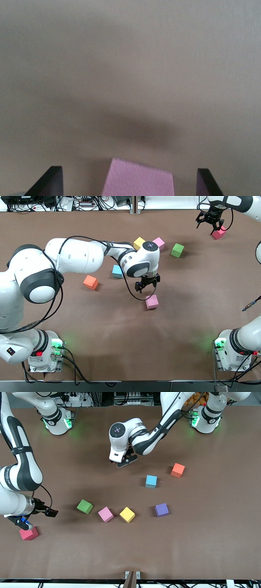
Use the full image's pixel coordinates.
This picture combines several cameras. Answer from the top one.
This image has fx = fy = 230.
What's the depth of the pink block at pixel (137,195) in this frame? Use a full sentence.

From where the picture was taken, the pink block at pixel (137,195) is about 17.9 cm away.

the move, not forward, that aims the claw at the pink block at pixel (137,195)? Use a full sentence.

The alignment correction needed for the pink block at pixel (137,195) in the gripper's own frame is 0.5 cm to the right and 2.0 cm down.

